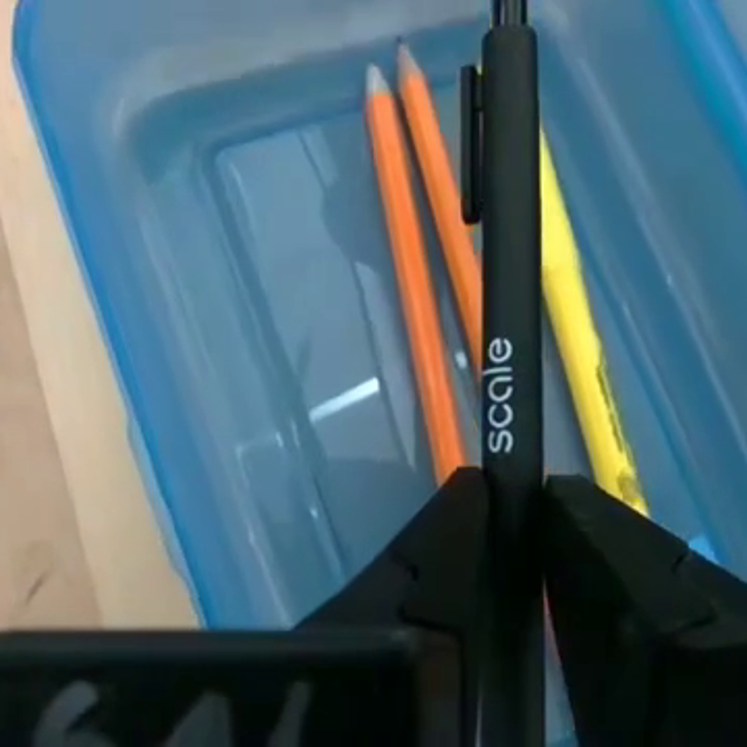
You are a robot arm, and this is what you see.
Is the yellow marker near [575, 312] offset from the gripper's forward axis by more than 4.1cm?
Nope
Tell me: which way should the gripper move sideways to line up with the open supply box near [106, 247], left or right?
Left
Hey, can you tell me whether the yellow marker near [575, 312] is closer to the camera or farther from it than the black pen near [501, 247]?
Farther
